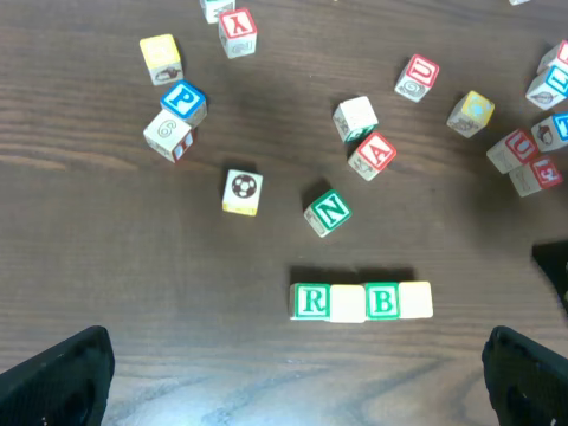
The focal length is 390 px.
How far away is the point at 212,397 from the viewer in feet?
1.035

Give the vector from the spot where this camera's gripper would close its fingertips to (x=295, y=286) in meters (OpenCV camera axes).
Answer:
(0.008, 0.027, 0.224)

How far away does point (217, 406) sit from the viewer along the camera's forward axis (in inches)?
12.38

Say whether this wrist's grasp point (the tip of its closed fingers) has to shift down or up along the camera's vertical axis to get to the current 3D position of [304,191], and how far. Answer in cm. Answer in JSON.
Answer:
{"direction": "up", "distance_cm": 5.5}

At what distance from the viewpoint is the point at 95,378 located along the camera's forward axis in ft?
0.296

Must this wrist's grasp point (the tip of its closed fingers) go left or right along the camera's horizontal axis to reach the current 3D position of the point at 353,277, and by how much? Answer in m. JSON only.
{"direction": "right", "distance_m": 0.063}

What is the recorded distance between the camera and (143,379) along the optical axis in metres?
0.312

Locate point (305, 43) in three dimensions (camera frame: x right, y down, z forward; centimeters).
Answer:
(2.4, -18.2, 41.1)

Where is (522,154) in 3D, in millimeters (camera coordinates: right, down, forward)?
(241, -59, 379)

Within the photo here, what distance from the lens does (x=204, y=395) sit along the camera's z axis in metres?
0.315

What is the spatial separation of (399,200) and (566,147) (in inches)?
8.65

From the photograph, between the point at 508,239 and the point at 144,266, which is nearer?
the point at 144,266

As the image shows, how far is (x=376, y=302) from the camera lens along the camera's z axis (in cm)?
32.2

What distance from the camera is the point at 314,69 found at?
404 mm

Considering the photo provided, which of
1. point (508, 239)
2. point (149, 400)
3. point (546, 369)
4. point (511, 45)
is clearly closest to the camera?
point (546, 369)

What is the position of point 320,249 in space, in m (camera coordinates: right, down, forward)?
(0.034, 0.034, 0.358)

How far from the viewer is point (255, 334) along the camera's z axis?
13.06 inches

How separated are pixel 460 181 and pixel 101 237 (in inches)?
13.84

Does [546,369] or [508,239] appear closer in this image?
[546,369]

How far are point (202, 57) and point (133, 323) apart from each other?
26.2 cm

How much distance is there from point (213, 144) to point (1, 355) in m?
0.243

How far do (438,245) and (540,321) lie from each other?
0.126m

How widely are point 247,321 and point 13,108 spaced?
11.24 inches

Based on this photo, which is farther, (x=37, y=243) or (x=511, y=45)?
(x=511, y=45)

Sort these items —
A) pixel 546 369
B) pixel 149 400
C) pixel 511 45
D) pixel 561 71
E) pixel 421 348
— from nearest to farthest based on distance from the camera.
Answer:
pixel 546 369
pixel 149 400
pixel 421 348
pixel 561 71
pixel 511 45

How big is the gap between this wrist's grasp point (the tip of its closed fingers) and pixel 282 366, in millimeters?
253

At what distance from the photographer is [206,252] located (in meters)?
0.343
